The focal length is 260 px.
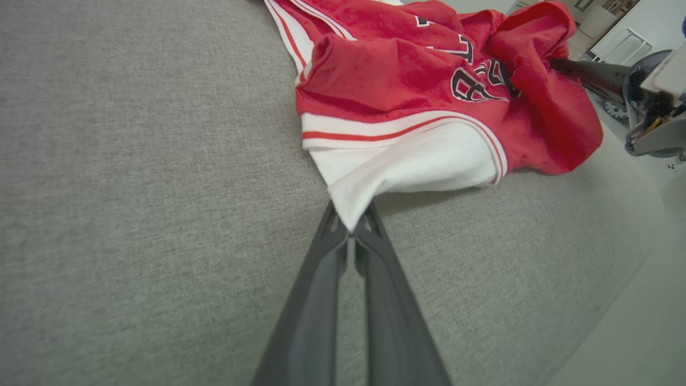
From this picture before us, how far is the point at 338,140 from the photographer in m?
0.153

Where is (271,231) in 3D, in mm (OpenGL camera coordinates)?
(-32, -21, -117)

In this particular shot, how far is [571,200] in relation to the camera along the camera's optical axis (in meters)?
0.232

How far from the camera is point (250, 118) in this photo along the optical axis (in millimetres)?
144

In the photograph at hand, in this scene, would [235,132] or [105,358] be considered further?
[235,132]

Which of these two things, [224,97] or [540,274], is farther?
[540,274]

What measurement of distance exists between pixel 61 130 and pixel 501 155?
22.8 cm

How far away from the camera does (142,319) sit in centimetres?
8.7

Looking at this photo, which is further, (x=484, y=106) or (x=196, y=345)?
(x=484, y=106)

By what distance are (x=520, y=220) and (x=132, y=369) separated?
22.9cm

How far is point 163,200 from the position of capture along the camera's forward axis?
10.7cm

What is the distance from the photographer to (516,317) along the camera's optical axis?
150mm

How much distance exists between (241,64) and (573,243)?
0.282 metres

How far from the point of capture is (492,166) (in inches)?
6.33

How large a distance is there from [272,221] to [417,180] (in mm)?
71

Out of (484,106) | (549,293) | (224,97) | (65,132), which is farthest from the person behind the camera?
(484,106)

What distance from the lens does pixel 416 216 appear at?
0.152 metres

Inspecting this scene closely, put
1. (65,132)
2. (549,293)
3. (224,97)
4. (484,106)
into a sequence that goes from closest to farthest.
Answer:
(65,132), (224,97), (549,293), (484,106)

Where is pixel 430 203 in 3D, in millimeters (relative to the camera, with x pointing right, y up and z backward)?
(55, -12, -161)

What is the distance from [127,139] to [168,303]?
7.5cm

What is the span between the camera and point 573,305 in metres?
0.176

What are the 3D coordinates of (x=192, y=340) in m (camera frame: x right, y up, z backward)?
(-0.052, -0.054, -0.089)

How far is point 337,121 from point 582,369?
0.217 meters
